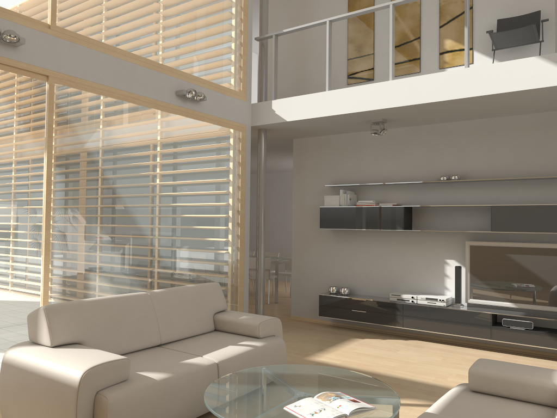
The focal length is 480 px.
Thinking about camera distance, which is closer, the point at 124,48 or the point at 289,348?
the point at 124,48

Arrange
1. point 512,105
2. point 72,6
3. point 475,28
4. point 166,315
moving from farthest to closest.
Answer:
point 475,28 → point 512,105 → point 72,6 → point 166,315

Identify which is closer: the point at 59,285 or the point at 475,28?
the point at 59,285

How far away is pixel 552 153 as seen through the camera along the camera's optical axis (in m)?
5.33

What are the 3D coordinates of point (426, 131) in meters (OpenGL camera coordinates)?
(1.89, 0.99, -6.15)

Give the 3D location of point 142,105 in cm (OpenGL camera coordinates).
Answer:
(-138, 106, -491)

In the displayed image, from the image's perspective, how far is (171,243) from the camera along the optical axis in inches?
205

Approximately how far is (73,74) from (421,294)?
461 cm

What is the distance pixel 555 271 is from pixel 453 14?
10.8 ft

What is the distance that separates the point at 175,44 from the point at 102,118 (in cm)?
133

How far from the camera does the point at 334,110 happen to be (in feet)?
18.6

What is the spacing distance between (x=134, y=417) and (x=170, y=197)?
272cm

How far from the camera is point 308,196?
713 centimetres

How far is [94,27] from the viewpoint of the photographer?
4.47 metres

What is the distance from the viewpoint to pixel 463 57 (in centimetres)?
591

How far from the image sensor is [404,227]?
5983mm

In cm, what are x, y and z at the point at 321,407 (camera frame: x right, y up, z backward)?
(24, -111, -268)

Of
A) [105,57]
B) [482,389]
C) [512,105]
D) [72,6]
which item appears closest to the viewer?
[482,389]

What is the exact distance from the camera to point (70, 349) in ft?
10.4

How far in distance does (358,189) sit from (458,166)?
1.36 m

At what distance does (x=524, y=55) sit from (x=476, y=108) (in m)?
0.97

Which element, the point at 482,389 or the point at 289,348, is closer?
the point at 482,389

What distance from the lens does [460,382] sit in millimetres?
4368
